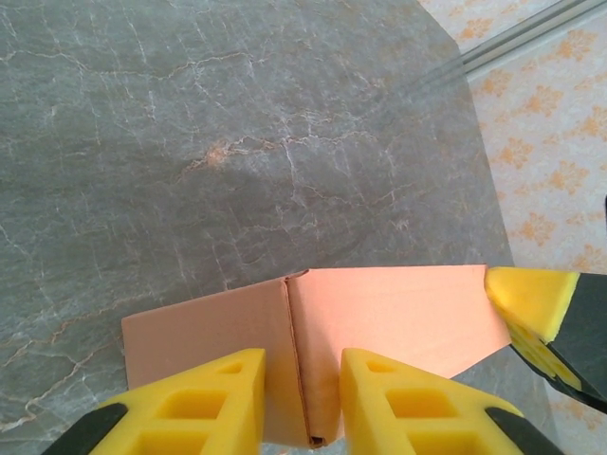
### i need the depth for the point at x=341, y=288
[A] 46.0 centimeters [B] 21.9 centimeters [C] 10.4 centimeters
[C] 10.4 centimeters

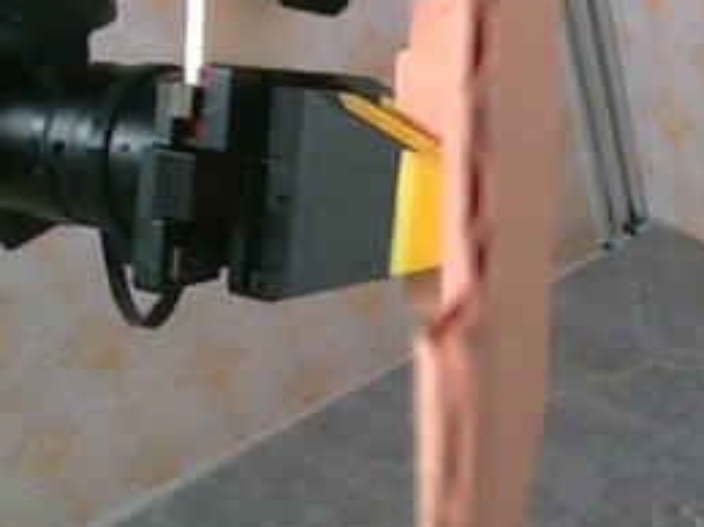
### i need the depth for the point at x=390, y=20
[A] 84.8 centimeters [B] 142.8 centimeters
[A] 84.8 centimeters

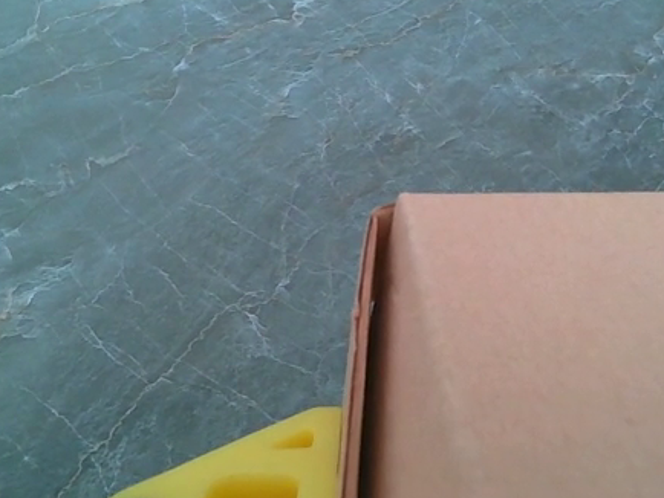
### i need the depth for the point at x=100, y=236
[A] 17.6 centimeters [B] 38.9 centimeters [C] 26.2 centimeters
[A] 17.6 centimeters

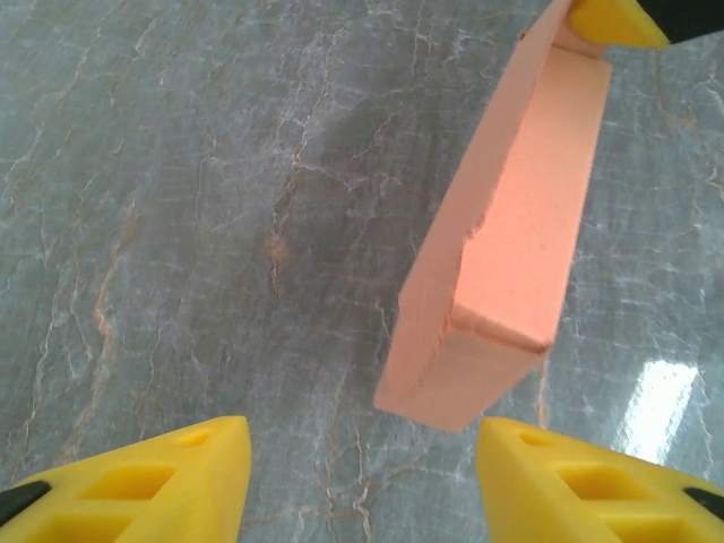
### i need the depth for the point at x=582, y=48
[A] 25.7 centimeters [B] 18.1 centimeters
[B] 18.1 centimeters

